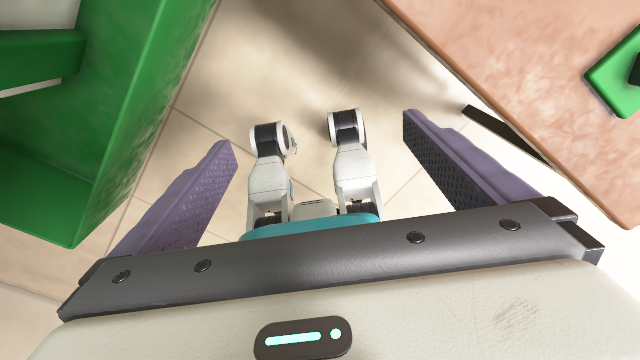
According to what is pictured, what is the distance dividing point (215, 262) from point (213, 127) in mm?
1369

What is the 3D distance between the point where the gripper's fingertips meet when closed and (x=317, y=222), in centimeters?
30.0

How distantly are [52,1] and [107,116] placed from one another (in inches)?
10.06

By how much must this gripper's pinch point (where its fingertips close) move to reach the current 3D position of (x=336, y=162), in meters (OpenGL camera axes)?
(0.051, 0.021, -0.591)

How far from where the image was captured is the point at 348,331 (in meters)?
0.052

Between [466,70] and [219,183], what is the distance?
1.507 ft

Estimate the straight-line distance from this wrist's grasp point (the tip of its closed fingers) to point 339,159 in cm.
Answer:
59.8

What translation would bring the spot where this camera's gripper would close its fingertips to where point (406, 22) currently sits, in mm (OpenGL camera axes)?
(137, 215, -218)

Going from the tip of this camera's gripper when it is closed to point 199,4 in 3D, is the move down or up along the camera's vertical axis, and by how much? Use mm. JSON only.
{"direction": "up", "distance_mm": 300}

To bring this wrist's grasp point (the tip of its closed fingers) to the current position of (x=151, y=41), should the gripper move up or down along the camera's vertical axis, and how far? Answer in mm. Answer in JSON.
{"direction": "up", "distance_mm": 188}

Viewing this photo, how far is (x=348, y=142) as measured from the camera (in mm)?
839

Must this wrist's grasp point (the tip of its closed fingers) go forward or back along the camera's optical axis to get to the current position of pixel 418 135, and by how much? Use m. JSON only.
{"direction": "back", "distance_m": 0.039}

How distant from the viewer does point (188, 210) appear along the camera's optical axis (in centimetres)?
13.6

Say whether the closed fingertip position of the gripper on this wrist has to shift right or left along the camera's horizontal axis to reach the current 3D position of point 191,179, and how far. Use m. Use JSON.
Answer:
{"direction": "left", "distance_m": 0.069}

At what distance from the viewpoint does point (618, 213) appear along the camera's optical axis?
0.617 m

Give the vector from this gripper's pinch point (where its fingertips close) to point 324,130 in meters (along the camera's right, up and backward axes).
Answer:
(0.025, 0.214, -1.136)

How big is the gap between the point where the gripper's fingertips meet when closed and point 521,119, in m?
0.484

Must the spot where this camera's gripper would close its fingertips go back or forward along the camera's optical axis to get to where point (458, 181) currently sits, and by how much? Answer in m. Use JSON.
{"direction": "back", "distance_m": 0.084}

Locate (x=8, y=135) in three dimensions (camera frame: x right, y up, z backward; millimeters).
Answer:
(-822, 117, -718)

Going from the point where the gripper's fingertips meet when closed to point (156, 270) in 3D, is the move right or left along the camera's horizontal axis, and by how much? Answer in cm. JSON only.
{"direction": "left", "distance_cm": 4.4}
